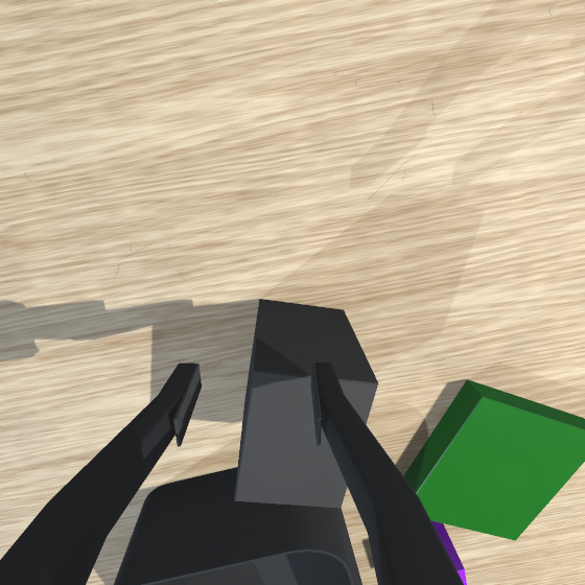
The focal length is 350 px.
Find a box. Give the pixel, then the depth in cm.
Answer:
(287, 408), 17.3 cm

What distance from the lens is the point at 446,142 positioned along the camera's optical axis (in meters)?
0.217

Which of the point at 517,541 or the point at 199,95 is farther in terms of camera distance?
the point at 517,541

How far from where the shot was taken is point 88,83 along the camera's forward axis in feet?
0.640

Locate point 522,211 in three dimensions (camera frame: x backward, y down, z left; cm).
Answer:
(-23.6, -5.5, -15.5)

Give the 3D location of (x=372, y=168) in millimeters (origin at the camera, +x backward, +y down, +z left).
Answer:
(-220, -78, -50)

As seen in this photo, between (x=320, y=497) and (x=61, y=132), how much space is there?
10.10 inches

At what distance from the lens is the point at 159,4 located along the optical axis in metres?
0.184

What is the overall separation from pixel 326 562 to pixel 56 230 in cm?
38.3

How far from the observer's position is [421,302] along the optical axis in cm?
25.6

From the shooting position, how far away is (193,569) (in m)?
0.232

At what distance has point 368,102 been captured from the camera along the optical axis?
8.13 inches

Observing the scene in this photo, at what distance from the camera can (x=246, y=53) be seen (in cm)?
19.4

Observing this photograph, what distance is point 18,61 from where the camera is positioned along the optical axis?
0.622ft

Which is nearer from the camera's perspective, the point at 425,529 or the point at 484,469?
the point at 425,529

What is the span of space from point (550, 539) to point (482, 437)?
0.205 m

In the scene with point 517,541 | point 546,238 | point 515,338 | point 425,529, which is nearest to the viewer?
point 425,529

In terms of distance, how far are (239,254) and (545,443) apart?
0.285 meters
